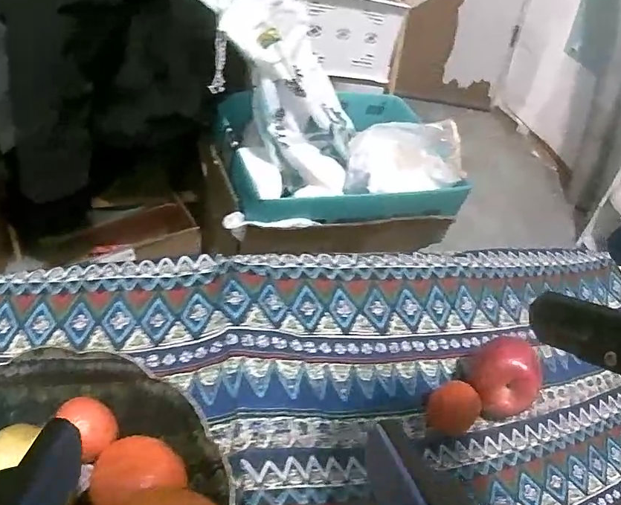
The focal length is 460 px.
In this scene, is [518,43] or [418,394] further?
[518,43]

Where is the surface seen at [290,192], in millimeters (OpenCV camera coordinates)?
(-27, -86, 647)

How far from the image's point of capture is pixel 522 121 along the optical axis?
5.936 ft

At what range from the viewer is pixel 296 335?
1.265ft

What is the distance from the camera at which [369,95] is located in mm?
804

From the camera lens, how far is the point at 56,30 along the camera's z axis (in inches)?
15.67

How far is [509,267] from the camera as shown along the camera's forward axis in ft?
1.685

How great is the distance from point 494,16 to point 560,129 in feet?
1.700

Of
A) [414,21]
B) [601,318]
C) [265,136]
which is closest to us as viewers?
[601,318]

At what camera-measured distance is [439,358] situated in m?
0.423

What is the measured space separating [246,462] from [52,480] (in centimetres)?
22.9

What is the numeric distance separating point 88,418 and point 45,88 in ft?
1.263

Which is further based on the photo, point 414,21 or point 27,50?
point 414,21

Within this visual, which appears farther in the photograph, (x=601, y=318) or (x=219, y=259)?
(x=219, y=259)

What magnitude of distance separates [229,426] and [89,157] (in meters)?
0.431

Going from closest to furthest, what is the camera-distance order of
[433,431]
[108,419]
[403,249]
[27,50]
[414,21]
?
[108,419], [433,431], [27,50], [403,249], [414,21]

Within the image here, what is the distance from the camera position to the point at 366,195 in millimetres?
597

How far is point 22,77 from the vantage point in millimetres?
422

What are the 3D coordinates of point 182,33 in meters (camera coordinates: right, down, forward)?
(-0.152, -0.289, 0.530)

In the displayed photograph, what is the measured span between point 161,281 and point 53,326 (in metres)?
0.107

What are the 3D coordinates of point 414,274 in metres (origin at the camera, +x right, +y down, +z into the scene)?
(0.109, 0.021, 0.466)

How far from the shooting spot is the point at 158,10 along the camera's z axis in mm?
510

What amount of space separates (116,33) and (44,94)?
128 millimetres
